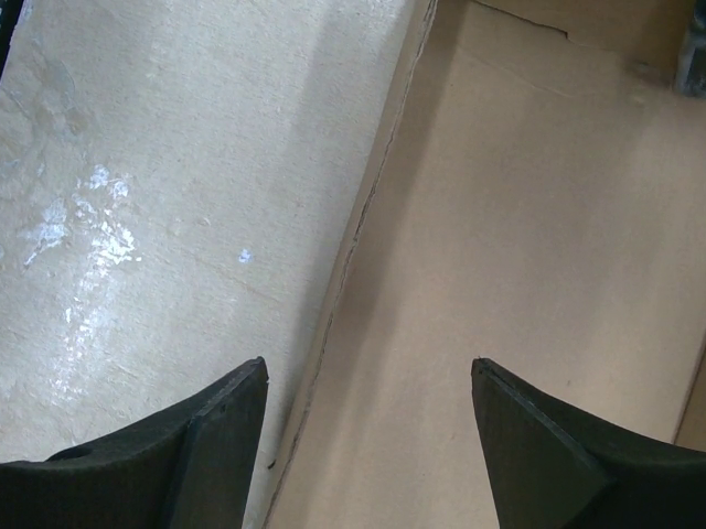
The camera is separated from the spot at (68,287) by 179 mm.
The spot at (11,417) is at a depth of 180 mm.
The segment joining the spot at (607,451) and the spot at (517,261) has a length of 139 mm.
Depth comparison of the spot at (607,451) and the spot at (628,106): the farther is the spot at (628,106).
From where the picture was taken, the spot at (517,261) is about 201 mm away.
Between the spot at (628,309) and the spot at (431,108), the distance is 126 mm.
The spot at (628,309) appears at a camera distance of 210 mm.
